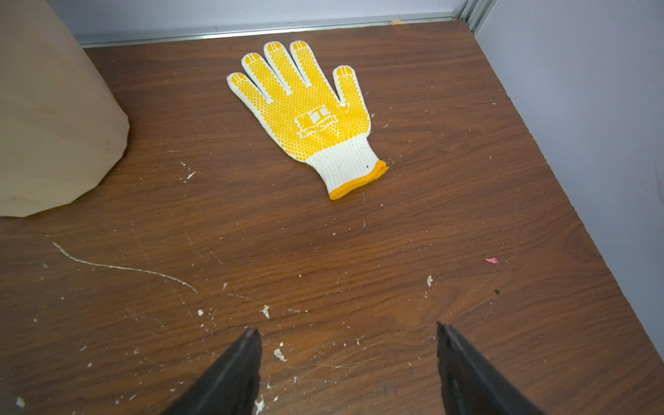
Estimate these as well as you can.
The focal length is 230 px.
### What's the 3D distance pixel [468, 207] to pixel [445, 252], in centimetres?
roughly 6.3 centimetres

### What's the 3D distance pixel [97, 395] to pixel [584, 373], in centimetres?
roughly 43.9 centimetres

### What's the 3D distance pixel [260, 204] to pixel [284, 75], in centimetres?
roughly 16.9 centimetres

### What's the distance from my viewpoint to pixel [445, 252], in centimetres?
roughly 25.7 centimetres

